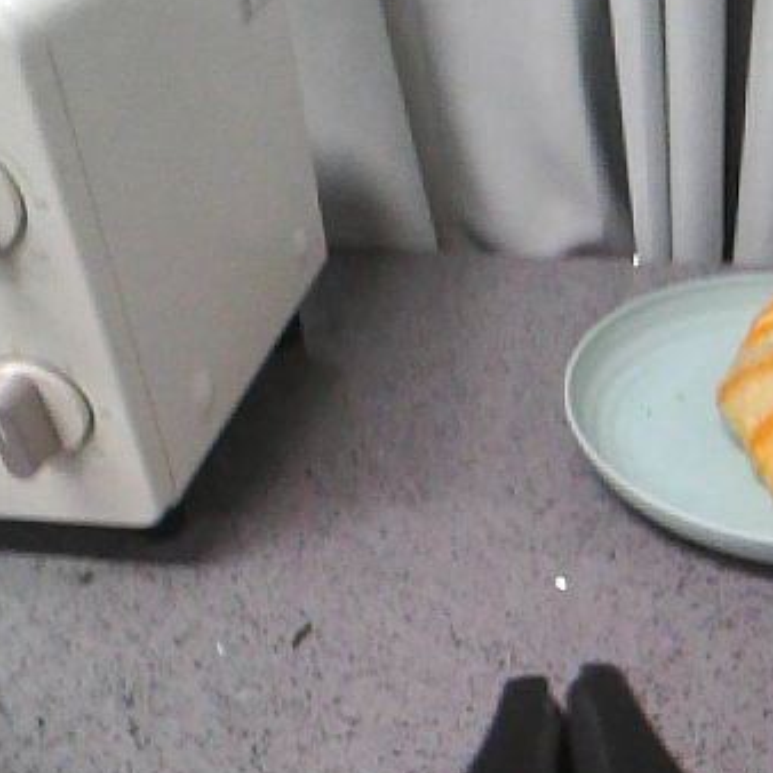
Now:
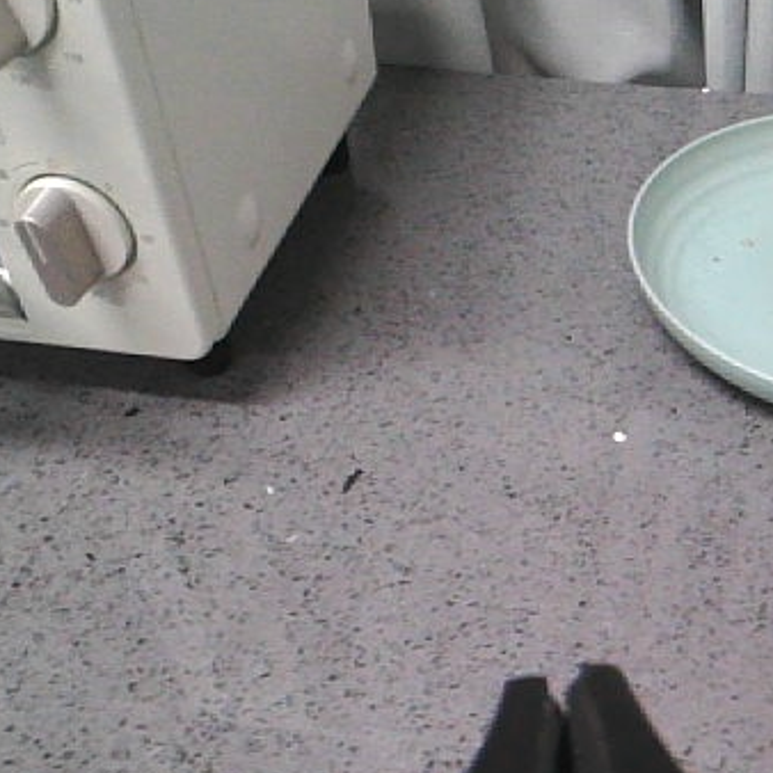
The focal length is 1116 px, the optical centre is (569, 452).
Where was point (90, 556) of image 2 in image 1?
[40, 721]
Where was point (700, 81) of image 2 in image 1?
[631, 251]
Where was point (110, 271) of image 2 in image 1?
[68, 446]
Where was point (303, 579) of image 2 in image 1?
[251, 735]
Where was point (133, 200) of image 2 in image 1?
[92, 379]
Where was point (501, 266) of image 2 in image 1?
[447, 426]
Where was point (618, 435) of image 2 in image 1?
[560, 581]
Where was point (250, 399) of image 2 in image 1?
[202, 560]
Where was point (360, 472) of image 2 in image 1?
[309, 626]
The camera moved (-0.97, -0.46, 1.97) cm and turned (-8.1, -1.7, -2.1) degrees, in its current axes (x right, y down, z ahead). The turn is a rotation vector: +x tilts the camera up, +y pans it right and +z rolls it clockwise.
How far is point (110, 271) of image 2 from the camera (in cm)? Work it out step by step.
In image 1: (68, 446)
Lens distortion: small
Corrected for the turn = (68, 446) rotated by (8.1, 1.7, 2.1) degrees = (105, 270)
Shift in x = 105 - 110 = -5 px, too small to triangulate
Depth by eye ~ 35.8 cm
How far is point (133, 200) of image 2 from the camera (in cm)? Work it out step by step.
In image 1: (92, 379)
Lens distortion: small
Corrected for the turn = (92, 379) rotated by (8.1, 1.7, 2.1) degrees = (127, 203)
Shift in x = 127 - 133 = -6 px, too small to triangulate
Depth by eye ~ 34.2 cm
